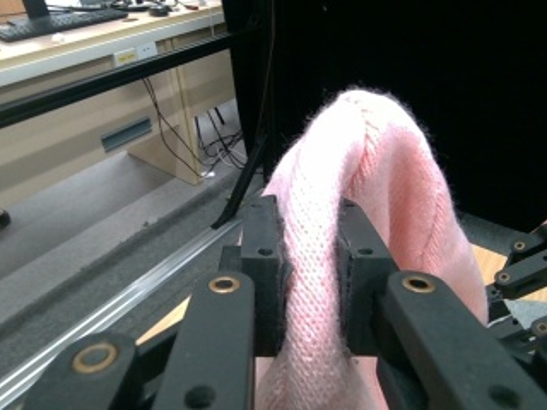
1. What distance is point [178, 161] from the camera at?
171.5cm
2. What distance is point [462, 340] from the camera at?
5.6cm
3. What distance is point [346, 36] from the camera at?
130.6cm
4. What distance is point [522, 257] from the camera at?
22.3cm
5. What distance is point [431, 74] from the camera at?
120.7cm
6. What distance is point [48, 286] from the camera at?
126.3cm
